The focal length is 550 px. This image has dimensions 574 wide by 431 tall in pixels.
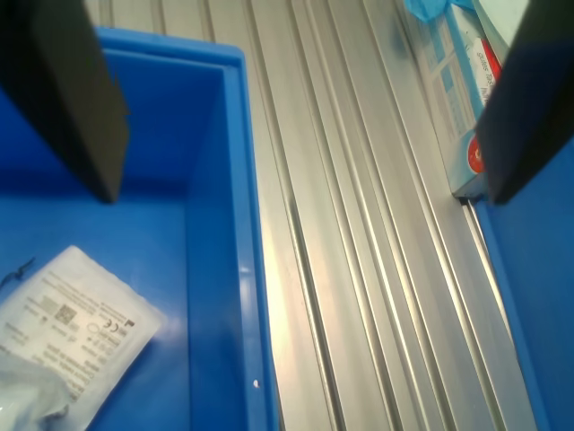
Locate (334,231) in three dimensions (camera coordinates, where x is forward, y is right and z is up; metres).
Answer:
(0.412, 0.035, -0.016)

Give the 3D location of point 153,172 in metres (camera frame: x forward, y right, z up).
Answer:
(0.363, -0.089, 0.024)

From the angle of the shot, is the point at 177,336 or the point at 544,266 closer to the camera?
the point at 177,336

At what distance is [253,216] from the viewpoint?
250mm

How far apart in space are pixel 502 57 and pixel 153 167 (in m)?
0.313

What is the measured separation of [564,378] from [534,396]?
2.8 centimetres

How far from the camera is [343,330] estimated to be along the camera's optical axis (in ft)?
1.238

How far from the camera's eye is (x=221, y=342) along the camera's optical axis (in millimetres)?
256

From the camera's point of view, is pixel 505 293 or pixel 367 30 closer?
pixel 505 293

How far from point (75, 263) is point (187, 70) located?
0.122 metres

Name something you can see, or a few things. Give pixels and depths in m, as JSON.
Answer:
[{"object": "box wall", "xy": [224, 233], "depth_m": 0.262}, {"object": "bandage", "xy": [75, 327], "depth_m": 0.288}]

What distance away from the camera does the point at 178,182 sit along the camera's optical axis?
0.376 m

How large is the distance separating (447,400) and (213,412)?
0.191 metres

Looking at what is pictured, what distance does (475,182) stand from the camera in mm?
457

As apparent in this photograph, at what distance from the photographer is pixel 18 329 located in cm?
28.0

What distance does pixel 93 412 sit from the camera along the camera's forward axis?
0.887ft

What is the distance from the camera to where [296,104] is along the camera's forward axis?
45.6 centimetres

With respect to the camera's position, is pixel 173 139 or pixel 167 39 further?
pixel 173 139
